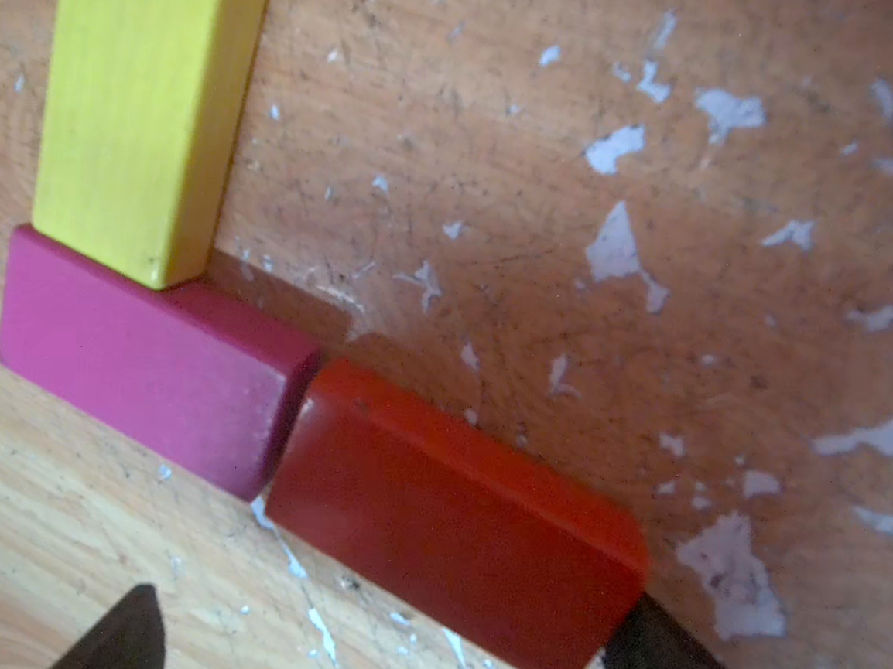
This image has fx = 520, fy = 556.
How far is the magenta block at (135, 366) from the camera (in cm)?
10.1
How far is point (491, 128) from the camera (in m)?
0.086
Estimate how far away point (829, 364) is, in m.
0.080
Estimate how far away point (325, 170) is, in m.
0.095
